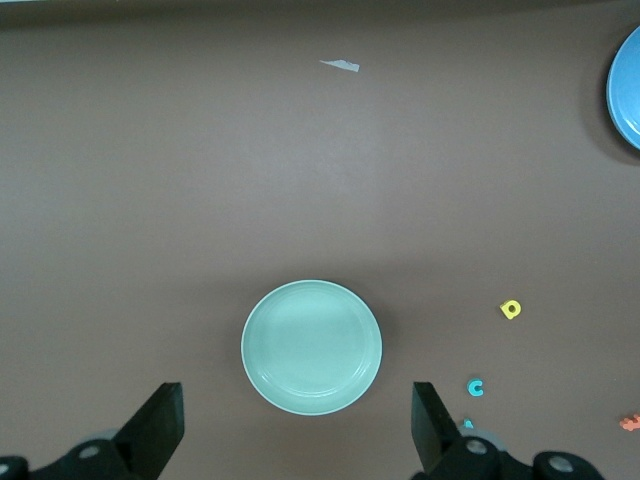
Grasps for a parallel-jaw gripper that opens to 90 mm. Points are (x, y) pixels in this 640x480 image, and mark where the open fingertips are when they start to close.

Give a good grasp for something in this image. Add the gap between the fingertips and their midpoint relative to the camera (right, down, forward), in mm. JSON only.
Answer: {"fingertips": [[253, 294], [282, 313]], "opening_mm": 51, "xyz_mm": [-79, 86, 557]}

